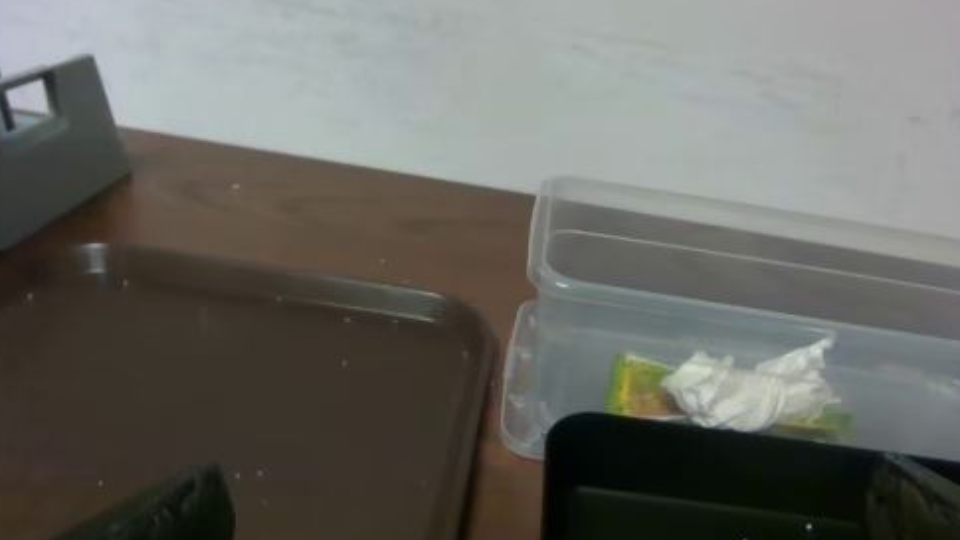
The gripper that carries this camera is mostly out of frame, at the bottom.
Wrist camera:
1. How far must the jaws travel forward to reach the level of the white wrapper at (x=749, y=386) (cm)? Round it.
19 centimeters forward.
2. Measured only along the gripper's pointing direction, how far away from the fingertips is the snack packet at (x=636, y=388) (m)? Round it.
Roughly 0.19 meters.
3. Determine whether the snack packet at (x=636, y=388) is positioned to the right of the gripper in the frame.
yep
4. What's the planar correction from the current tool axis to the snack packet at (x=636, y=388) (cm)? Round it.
In the gripper frame, pointing the fingers straight at the snack packet at (x=636, y=388) calls for a shift of 5 centimeters to the right and 11 centimeters down.
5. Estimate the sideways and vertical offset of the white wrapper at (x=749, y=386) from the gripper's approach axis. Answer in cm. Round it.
Move the gripper 10 centimeters to the right and 10 centimeters down.
